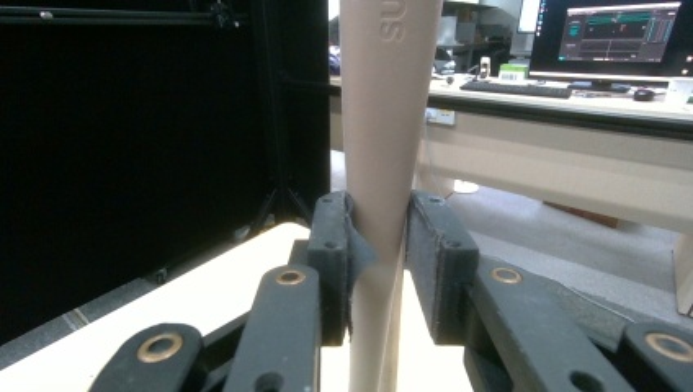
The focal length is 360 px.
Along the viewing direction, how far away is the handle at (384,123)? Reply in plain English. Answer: In this image, the depth of the handle at (384,123) is roughly 80 mm.
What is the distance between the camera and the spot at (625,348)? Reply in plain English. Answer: The distance from the camera to the spot at (625,348) is 55 mm.
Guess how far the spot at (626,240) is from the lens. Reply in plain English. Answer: The distance from the camera to the spot at (626,240) is 1527 mm.
